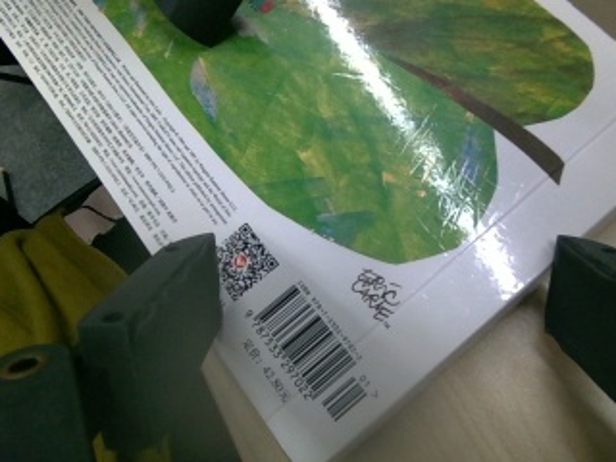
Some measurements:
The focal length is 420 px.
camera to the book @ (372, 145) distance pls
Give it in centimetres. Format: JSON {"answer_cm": 10}
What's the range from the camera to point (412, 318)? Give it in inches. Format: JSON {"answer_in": 3}
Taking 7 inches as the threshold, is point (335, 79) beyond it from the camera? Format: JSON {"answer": false}
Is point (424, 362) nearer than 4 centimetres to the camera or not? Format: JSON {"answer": false}
